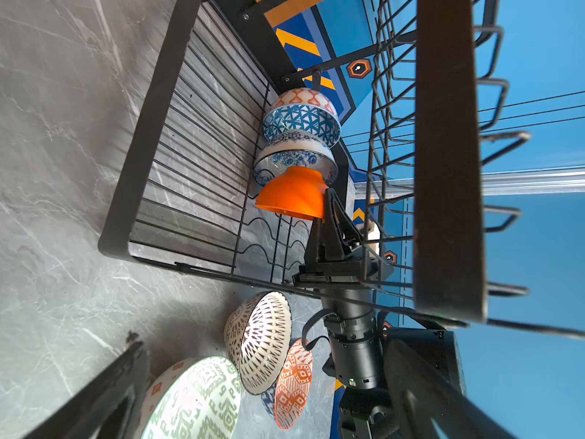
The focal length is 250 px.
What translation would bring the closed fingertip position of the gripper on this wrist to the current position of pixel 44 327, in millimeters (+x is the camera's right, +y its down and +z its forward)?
(-172, 25, 70)

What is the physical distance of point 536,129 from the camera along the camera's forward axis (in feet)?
1.847

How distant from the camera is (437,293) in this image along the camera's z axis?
0.078 meters

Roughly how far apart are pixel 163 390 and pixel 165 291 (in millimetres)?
86

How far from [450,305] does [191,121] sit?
278mm

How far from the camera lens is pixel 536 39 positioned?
401mm

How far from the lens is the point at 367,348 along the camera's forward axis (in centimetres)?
27.3

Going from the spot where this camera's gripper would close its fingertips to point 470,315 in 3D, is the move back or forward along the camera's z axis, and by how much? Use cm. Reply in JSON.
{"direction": "back", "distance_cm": 1.8}

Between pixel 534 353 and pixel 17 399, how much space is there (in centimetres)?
87.9

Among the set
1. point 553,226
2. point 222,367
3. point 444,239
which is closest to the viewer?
point 444,239

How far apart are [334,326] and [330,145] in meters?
0.228

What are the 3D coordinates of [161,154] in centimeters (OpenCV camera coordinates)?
(-13.6, -6.3, 24.0)

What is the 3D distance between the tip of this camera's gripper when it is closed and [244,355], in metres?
0.274

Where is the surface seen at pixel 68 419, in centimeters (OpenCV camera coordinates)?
(-5.5, 4.6, 5.6)

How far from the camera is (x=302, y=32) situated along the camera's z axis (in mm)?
426

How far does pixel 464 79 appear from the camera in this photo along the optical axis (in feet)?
0.301

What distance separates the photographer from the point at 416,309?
0.274 ft

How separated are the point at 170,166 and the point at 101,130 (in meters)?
0.069

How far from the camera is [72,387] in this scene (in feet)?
0.590

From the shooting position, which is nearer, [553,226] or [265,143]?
[265,143]

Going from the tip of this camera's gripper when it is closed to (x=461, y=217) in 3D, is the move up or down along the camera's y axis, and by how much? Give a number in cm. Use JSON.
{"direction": "up", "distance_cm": 5.0}

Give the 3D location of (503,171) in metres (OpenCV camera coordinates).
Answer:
(0.555, -0.119, 0.711)

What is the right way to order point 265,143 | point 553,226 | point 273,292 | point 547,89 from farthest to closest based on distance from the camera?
1. point 553,226
2. point 547,89
3. point 265,143
4. point 273,292

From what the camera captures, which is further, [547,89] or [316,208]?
[547,89]

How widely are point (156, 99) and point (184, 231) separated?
0.129m

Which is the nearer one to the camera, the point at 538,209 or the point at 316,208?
the point at 316,208

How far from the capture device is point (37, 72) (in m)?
0.158
